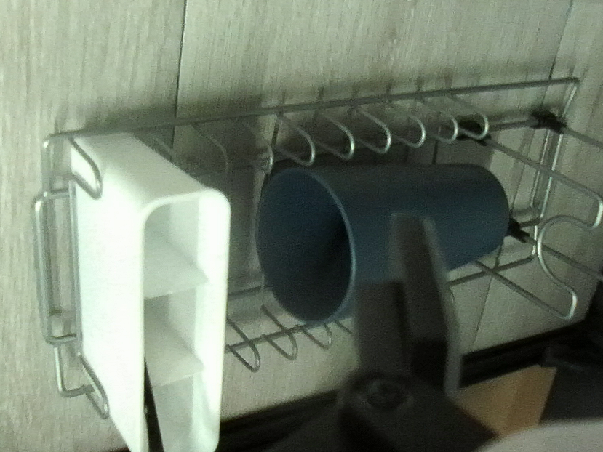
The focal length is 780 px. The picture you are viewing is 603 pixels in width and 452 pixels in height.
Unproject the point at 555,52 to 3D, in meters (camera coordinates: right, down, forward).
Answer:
(0.189, -0.129, 0.581)

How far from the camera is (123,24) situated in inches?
15.61

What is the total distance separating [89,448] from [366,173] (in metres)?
0.24

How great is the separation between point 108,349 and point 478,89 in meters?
0.31

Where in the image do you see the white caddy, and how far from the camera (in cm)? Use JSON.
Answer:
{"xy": [110, 261], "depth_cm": 36.1}

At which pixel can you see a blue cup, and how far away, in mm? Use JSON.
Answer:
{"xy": [449, 203], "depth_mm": 467}

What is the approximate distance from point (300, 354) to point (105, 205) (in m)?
0.25

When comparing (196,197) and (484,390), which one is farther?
(484,390)

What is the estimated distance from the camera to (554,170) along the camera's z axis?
1.999 ft

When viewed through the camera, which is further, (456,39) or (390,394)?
(456,39)

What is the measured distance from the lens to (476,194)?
19.17 inches

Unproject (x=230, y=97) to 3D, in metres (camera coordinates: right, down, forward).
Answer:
(-0.039, -0.072, 0.447)

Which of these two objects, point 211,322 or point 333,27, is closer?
point 211,322

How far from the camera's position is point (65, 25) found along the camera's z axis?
15.02 inches

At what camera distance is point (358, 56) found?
483 millimetres

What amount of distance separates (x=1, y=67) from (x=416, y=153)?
0.28 meters

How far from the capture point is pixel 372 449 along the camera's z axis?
0.10 meters

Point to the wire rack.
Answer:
(372, 107)

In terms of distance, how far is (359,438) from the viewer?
0.344ft

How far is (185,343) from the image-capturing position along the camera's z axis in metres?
0.40
